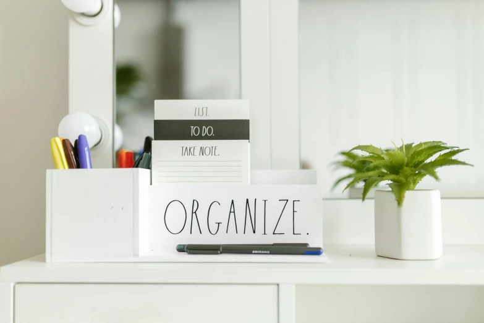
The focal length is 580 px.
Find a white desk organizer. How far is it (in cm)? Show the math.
Position in the image: (177, 215)
Edge pixels: (48, 218), (320, 213)
Span in pixels = sqrt((320 - 48)^2 + (218 - 213)^2) = 272 px
Physical span ≈ 28.1 cm
Distance = focal length * physical span / span in pixels = 580 * 28.1 / 272 = 59.9 cm
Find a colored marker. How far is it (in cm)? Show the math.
Position in the image: (83, 152)
Edge pixels: (81, 135), (86, 167)
Span in pixels = sqrt((86 - 81)^2 + (167 - 135)^2) = 32 px
Physical span ≈ 3.3 cm
Distance = focal length * physical span / span in pixels = 580 * 3.3 / 32 = 59.8 cm
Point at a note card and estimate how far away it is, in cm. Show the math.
Position in the image: (201, 142)
Edge pixels: (152, 145), (248, 139)
Span in pixels = sqrt((248 - 152)^2 + (145 - 139)^2) = 96 px
Physical span ≈ 10.1 cm
Distance = focal length * physical span / span in pixels = 580 * 10.1 / 96 = 61.0 cm
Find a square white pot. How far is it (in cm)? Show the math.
Position in the image: (408, 225)
Edge pixels: (374, 200), (441, 250)
Span in pixels = sqrt((441 - 374)^2 + (250 - 200)^2) = 84 px
Physical span ≈ 8.4 cm
Distance = focal length * physical span / span in pixels = 580 * 8.4 / 84 = 58.0 cm
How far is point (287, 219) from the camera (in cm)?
59.8
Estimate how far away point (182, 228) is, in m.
0.60
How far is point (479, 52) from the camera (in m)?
0.73
